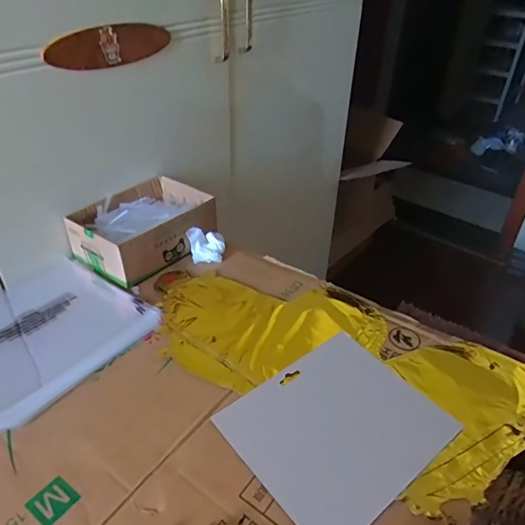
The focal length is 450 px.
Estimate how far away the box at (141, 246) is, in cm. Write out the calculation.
Endpoints: (75, 259), (214, 198)
Actual span ≈ 22.3 cm
Span in the image = sqrt((214 - 75)^2 + (259 - 198)^2) = 152 px
Depth = focal length * actual span / span in the image = 450 * 22.3 / 152 = 66.0 cm
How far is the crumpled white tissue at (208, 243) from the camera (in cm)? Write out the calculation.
Endpoints: (190, 245), (225, 245)
Actual span ≈ 5.2 cm
Span in the image = 225 - 190 = 35 px
Depth = focal length * actual span / span in the image = 450 * 5.2 / 35 = 66.9 cm
